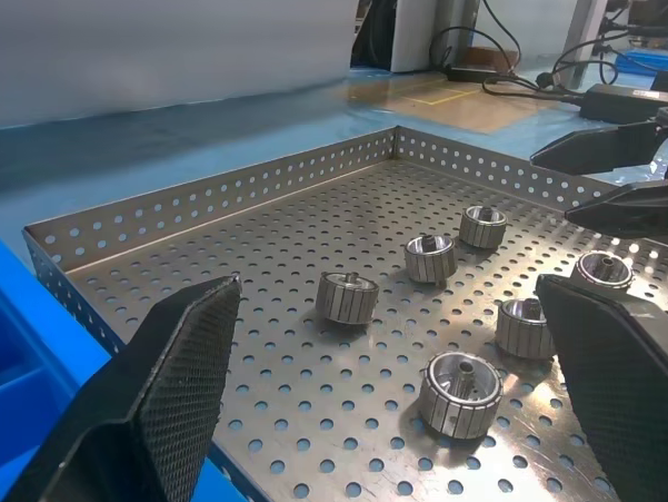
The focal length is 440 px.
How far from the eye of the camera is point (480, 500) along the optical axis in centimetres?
16.9

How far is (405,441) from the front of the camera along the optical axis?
0.19m

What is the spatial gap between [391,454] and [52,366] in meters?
0.14

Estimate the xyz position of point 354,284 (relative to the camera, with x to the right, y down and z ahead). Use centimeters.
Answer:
(1.2, 1.9, 24.6)

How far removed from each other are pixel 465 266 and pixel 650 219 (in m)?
0.12

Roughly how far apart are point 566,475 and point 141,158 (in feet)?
1.55

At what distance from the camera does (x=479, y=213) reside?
35.3 centimetres

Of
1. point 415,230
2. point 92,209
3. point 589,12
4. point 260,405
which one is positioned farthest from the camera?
point 589,12

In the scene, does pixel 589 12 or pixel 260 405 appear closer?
pixel 260 405

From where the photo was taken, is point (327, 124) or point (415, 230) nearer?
point (415, 230)

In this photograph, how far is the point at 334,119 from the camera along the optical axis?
2.098ft

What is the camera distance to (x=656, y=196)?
0.805ft

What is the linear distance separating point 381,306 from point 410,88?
0.69 metres

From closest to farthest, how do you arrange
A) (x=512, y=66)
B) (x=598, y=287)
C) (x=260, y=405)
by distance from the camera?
(x=598, y=287) → (x=260, y=405) → (x=512, y=66)

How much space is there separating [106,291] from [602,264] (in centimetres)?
31.5

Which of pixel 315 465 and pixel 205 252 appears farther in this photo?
pixel 205 252

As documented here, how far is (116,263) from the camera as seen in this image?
11.82 inches

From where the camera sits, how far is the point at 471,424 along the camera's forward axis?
0.19 m

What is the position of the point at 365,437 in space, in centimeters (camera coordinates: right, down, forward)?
(1.4, 8.1, 18.9)

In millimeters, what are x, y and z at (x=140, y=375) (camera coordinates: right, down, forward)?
(-28, 18, 64)

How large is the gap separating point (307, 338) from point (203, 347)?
162mm

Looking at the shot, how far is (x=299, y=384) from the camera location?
212 millimetres

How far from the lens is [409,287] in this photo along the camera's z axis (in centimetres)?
28.9
